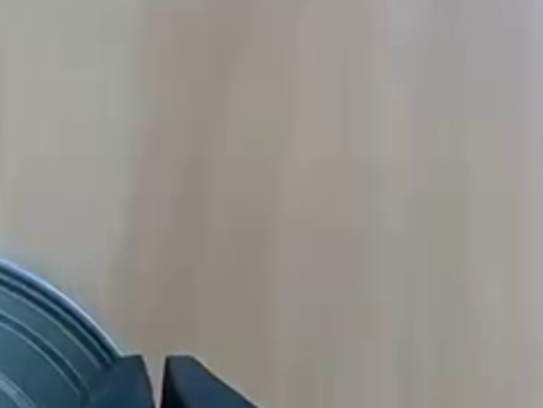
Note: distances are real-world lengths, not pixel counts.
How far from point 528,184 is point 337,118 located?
0.146 ft

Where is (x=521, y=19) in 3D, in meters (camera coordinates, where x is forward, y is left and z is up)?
(0.183, -0.052, 0.040)

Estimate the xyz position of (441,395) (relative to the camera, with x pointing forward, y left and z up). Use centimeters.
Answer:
(17.0, -3.6, -4.2)

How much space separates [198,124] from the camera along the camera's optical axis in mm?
162

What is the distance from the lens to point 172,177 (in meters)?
0.160

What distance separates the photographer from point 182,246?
159mm

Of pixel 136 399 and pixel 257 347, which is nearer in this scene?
pixel 136 399

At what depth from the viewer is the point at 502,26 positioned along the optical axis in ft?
0.596

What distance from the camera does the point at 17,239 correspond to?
14.7 cm

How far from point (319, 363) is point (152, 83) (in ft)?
0.229

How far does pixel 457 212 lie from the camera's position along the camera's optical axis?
0.175 metres

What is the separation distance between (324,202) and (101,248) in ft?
0.161

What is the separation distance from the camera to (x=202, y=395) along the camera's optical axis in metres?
0.088

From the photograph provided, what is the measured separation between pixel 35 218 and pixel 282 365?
6.1 centimetres

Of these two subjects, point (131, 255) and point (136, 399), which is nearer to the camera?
point (136, 399)

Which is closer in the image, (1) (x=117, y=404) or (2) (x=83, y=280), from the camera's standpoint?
(1) (x=117, y=404)

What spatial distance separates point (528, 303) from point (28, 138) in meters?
0.114

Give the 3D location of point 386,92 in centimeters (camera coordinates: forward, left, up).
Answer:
(17.3, -2.3, 2.3)

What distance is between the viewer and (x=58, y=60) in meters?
0.156

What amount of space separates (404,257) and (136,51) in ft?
0.240

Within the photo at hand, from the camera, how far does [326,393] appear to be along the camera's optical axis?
0.163 m
